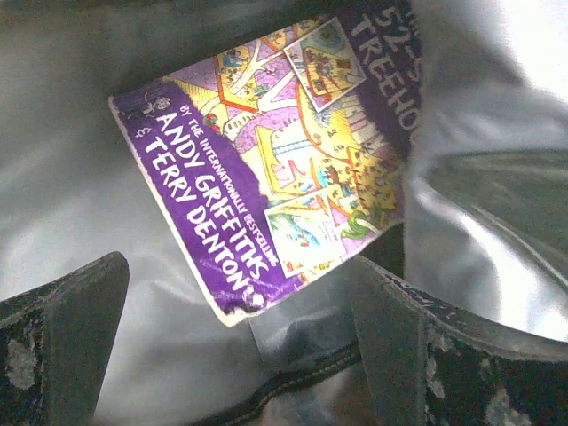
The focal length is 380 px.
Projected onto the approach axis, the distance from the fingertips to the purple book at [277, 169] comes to 6.5 centimeters.
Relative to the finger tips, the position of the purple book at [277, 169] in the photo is higher.
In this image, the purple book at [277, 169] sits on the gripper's right.
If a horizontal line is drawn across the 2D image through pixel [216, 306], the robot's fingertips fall above it.
